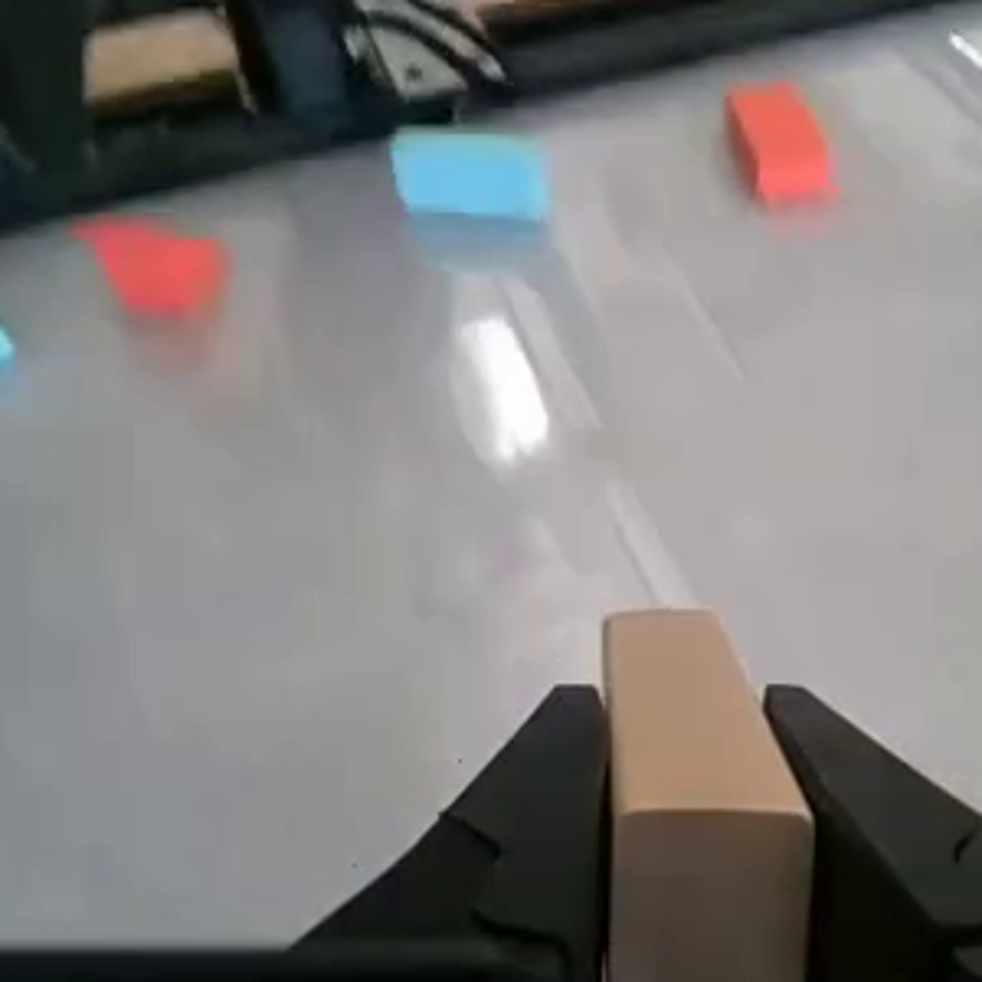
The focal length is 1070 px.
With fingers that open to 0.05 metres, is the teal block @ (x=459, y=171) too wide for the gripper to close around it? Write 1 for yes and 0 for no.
0

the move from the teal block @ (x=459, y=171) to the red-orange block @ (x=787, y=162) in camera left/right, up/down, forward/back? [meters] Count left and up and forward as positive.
[-0.131, 0.003, -0.003]

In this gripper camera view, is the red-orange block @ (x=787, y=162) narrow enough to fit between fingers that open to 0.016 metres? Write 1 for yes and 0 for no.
0

